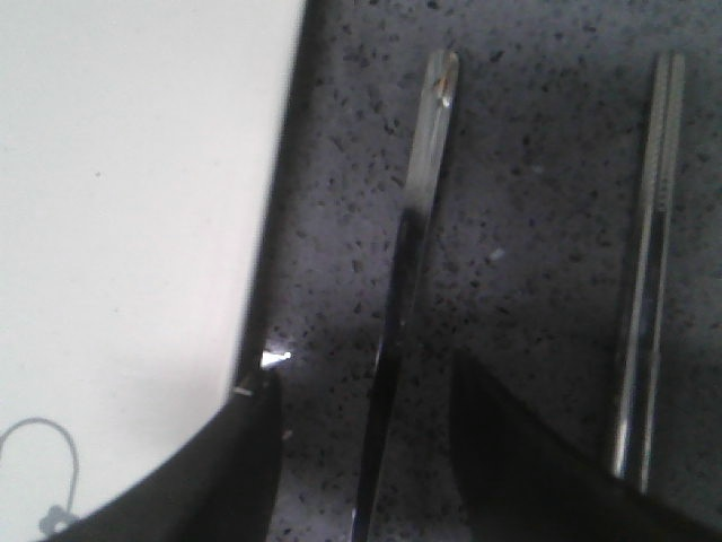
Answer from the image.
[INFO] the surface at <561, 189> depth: 0.144m
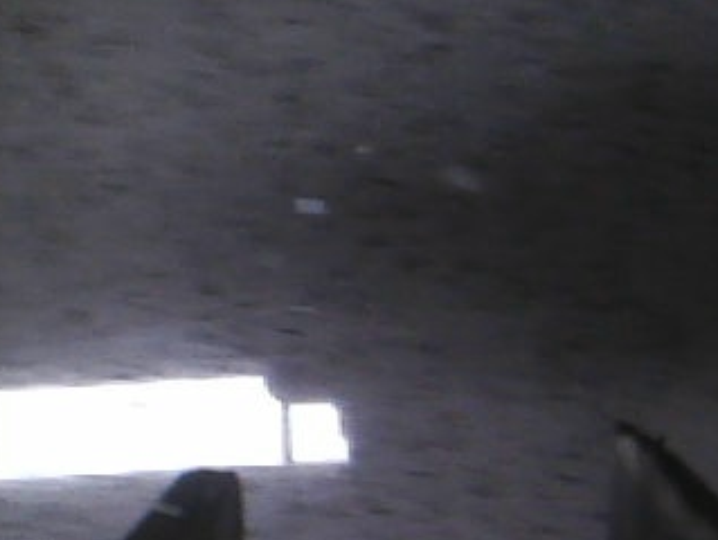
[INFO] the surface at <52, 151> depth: 0.207m
